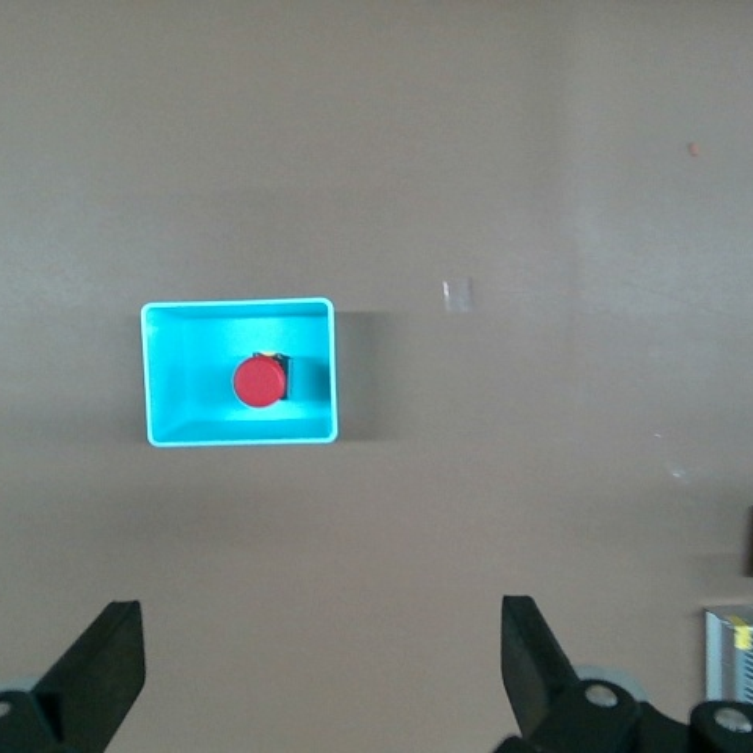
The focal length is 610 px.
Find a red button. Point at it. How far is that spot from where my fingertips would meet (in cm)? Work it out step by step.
Where the fingertips would meet: pixel (325, 613), depth: about 16.4 cm
Red button: pixel (259, 377), depth: about 44.7 cm
Forward = object depth - fingertip depth = 44.7 - 16.4 = 28.3 cm
Right of the fingertips: about -6.6 cm
Down from the fingertips: about -6.7 cm
Straight-line distance = sqrt(forward^2 + right^2 + down^2) = sqrt(28.3^2 + (-6.6)^2 + (-6.7)^2) = 29.8 cm
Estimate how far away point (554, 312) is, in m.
0.516
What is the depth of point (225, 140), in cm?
50.9
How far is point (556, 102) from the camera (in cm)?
50.2
